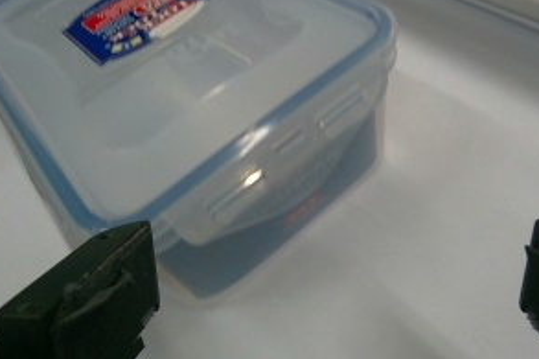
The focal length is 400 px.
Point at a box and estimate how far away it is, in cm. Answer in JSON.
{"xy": [186, 102], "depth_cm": 13.2}
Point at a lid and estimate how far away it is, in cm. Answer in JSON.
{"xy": [133, 78], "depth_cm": 14.3}
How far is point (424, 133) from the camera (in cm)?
19.4
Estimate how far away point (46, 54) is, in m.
0.161
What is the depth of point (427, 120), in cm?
19.9
